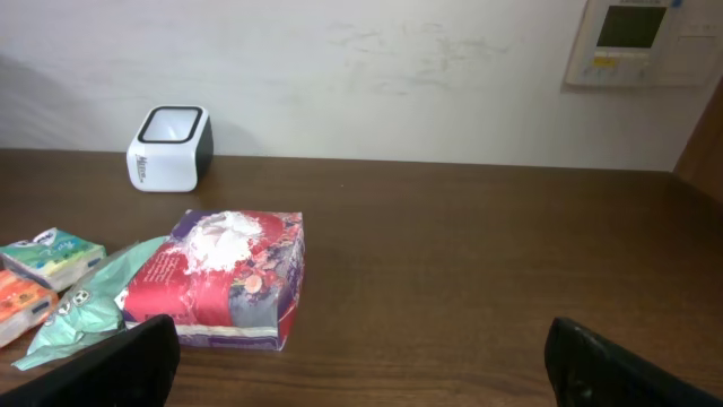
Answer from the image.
> How far ahead, along the approach direction, is the teal pouch near (84, 321) from the gripper fingers?
13.1 centimetres.
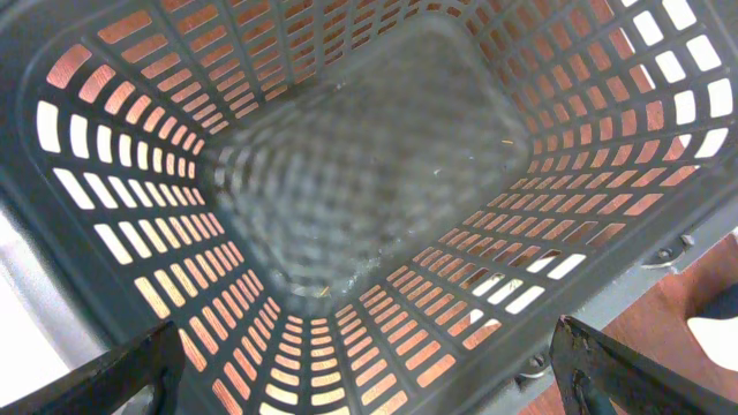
> How far ahead, along the approach direction, is the grey basket near (262, 148) from the gripper fingers?
34.0 centimetres.
